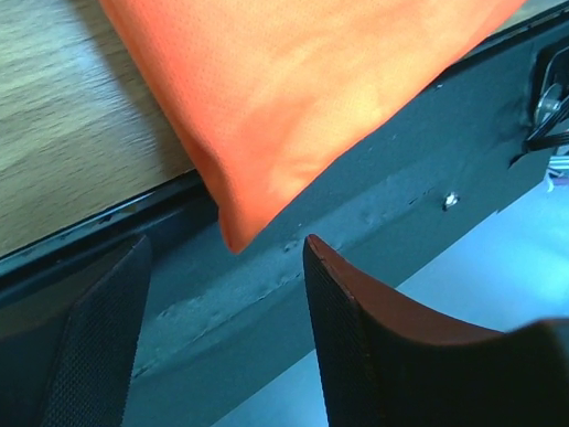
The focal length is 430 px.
Relative to the end effector, the orange cloth at [279, 38] falls on the right.
The axial distance from the jaws to the orange cloth at [279, 38] is 3 cm.
